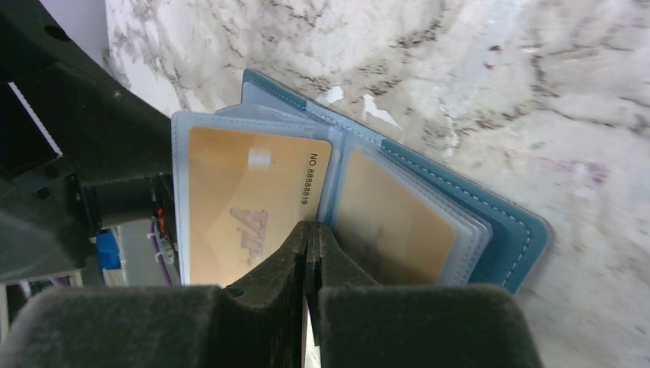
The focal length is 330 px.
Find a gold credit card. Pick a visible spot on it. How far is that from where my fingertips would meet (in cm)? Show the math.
Where the fingertips would meet: pixel (312, 227), depth ≈ 14.9 cm
Gold credit card: pixel (256, 172), depth ≈ 12.9 cm
Forward = object depth - fingertip depth = 12.9 - 14.9 = -2.0 cm
Right of the fingertips ≈ -2.1 cm
Down from the fingertips ≈ -2.4 cm
Distance = √(forward² + right² + down²) = √((-2.0)² + (-2.1)² + (-2.4)²) = 3.8 cm
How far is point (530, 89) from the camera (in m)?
0.081
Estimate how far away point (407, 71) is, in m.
0.107
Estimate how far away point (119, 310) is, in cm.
3.2
